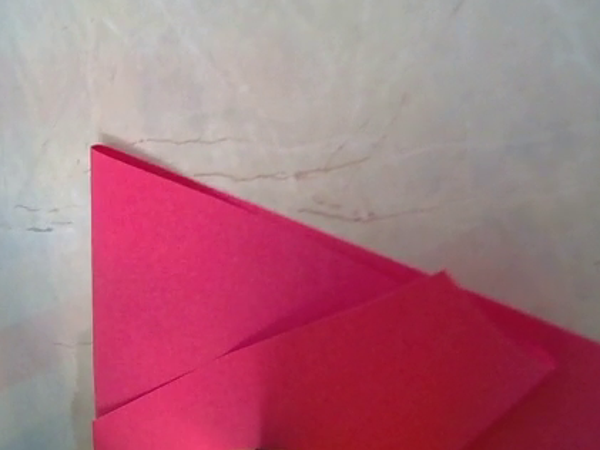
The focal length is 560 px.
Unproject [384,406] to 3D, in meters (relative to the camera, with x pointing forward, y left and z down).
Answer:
(0.074, -0.011, 0.024)

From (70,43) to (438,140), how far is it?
65mm

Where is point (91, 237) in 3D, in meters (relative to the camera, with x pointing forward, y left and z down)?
(0.102, 0.039, 0.002)

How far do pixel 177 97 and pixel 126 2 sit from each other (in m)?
0.017

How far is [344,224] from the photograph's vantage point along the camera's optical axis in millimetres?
72

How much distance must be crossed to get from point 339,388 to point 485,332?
2.2cm

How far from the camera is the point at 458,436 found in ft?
0.227

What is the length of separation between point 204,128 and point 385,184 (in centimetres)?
2.9

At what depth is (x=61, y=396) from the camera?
128 millimetres

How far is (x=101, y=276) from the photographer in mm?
103

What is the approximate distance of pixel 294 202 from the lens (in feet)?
0.249

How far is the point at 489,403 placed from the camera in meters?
0.066

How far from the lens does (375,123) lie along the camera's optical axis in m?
0.067

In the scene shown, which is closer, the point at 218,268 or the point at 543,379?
the point at 543,379

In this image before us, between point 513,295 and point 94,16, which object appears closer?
point 513,295

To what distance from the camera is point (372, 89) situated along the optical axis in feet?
0.216

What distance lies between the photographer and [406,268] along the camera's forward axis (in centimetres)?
6.9

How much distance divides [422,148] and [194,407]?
0.200ft

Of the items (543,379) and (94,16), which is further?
(94,16)

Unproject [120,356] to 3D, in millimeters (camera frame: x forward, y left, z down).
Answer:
(106, 35, 26)
